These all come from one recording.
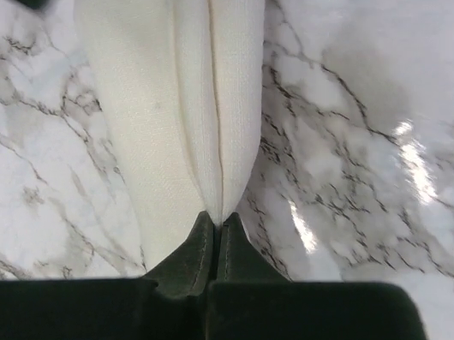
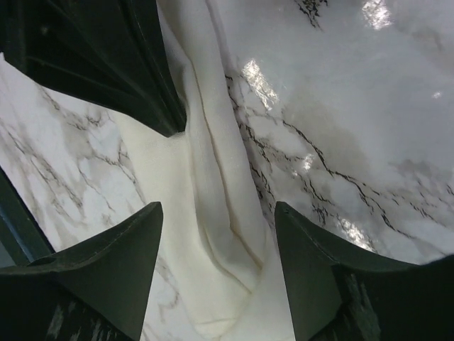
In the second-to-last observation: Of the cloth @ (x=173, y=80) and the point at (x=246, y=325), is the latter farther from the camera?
nope
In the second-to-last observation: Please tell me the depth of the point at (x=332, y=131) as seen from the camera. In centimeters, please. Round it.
15 centimetres
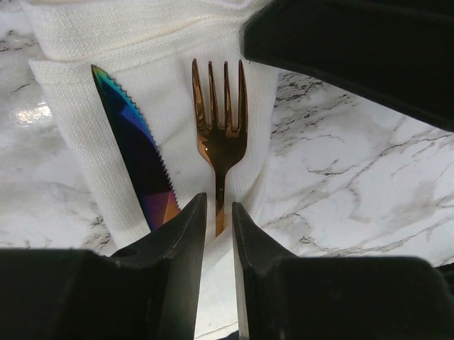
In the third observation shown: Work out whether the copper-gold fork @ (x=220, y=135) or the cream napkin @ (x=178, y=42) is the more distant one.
the copper-gold fork
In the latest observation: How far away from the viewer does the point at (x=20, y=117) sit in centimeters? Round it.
12 centimetres
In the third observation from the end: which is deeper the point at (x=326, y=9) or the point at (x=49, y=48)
the point at (x=49, y=48)
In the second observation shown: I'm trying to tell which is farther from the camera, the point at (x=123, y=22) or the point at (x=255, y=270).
the point at (x=255, y=270)
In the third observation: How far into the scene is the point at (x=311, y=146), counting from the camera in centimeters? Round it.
16 centimetres
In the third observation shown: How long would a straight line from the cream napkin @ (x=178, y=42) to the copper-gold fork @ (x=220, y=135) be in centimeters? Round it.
4 centimetres
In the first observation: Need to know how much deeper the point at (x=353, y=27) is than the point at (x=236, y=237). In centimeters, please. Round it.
2 centimetres
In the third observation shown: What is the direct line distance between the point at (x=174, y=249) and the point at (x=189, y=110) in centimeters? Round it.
7 centimetres
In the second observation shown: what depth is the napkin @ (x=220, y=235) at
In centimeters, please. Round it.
16 centimetres
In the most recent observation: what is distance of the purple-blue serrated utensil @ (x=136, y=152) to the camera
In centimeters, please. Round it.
13 centimetres
